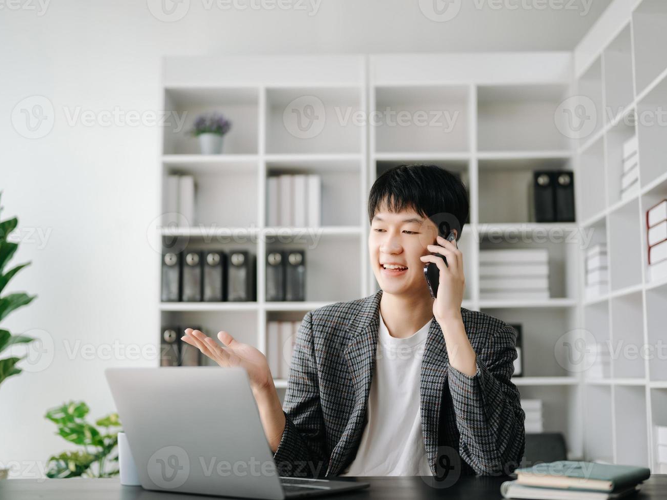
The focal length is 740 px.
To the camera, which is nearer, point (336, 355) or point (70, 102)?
point (336, 355)

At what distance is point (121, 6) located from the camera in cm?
389

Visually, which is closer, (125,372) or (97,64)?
(125,372)

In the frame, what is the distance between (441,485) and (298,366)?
64 cm

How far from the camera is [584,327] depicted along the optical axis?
131 inches

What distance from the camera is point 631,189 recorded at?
284 cm

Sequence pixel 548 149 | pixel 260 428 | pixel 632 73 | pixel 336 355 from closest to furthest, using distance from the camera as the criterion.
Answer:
pixel 260 428 < pixel 336 355 < pixel 632 73 < pixel 548 149

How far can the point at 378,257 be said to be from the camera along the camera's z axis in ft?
5.73

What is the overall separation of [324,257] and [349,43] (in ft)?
3.67

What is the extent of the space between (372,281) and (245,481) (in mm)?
2354

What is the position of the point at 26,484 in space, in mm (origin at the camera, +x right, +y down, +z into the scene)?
(-532, 407, 1285)

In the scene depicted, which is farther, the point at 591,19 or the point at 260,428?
the point at 591,19

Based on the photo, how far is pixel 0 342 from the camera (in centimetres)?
324

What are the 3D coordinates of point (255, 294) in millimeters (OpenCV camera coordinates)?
(-366, 210, 3466)

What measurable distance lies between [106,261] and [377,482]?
2.78 metres

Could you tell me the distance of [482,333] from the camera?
170cm

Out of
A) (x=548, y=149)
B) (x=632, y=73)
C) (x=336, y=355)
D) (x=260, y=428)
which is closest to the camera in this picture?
(x=260, y=428)

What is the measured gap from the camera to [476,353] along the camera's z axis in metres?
1.65

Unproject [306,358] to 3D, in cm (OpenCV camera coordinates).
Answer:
(-6, 26, 177)

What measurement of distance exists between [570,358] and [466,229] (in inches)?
31.4

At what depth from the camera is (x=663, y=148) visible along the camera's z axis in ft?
8.78

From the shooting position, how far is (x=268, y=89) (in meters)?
3.52

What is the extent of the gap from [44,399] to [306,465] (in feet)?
8.22
